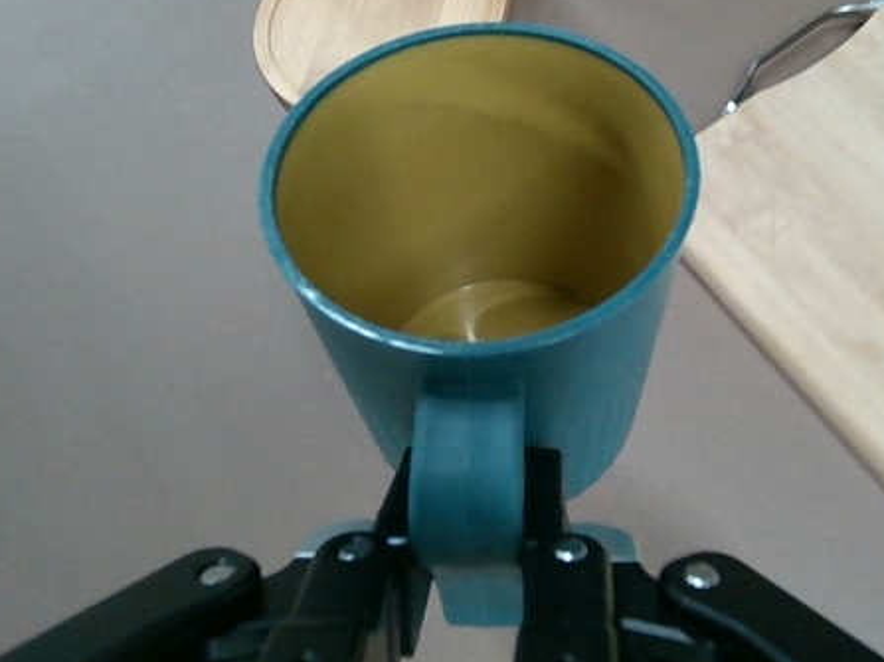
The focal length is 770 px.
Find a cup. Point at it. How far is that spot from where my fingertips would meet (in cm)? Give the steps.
Where the fingertips would meet: at (480, 523), depth ~ 16.4 cm
Cup: at (479, 190), depth ~ 19.5 cm
Ahead = object depth - fingertip depth = 19.5 - 16.4 = 3.1 cm
Right of the fingertips ~ -0.2 cm
Down from the fingertips ~ -7.3 cm
Straight-line distance = sqrt(ahead**2 + right**2 + down**2) = sqrt(3.1**2 + (-0.2)**2 + (-7.3)**2) = 7.9 cm
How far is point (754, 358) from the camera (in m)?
0.328
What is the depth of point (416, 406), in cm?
12.5
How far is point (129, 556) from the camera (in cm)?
31.5
